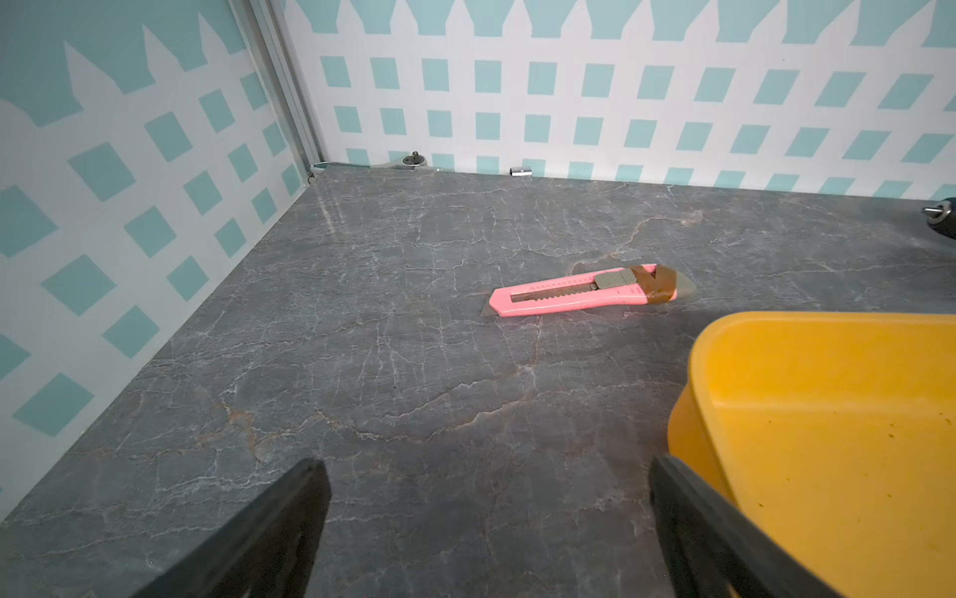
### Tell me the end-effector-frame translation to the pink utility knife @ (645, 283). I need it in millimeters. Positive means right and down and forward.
+127, +22, +170

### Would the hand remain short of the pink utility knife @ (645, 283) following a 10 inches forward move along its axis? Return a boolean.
False

